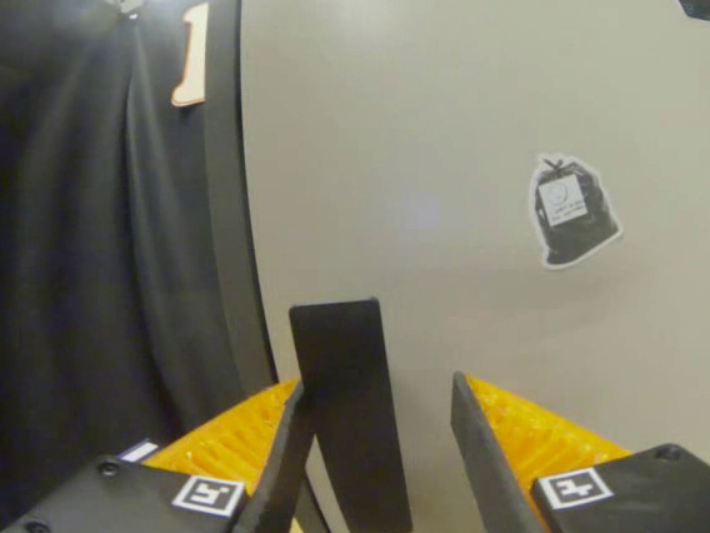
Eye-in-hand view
dist point (113, 165) to point (206, 227), in cm? 28.0 cm
Give me the direct distance from point (166, 347) to point (221, 355). Give it in cm. 13.6 cm
What's the depth of point (166, 347) in this frame, in cm? 81.1 cm
For this image, determine the depth of point (138, 35). Give it in cm. 82.9 cm
Depth estimate for point (206, 227), please. Give it in cm. 79.4 cm
